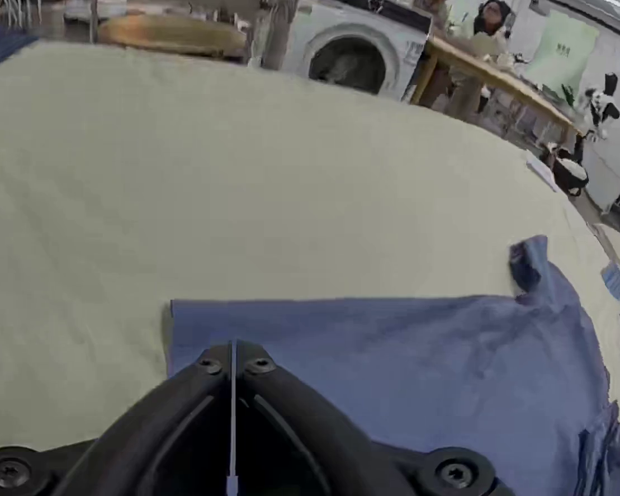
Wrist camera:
[request] how far away is the point at [402, 348] from the camera in this shot
[m]
[reply] About 0.285 metres
[request] how far away is the point at [80, 269] from the camera in this shot
[m]
[reply] About 0.217 metres
[request] how far away is the point at [486, 123] from the camera in this shot
[m]
[reply] About 3.671 metres
[request] how far away is the point at [497, 325] from the camera in this shot
[m]
[reply] About 0.342 metres
[request] how far away is the point at [142, 270] from the camera in this shot
[m]
[reply] About 0.243 metres
[request] how far away is the point at [417, 85] from the camera in this shot
[m]
[reply] About 1.375 metres
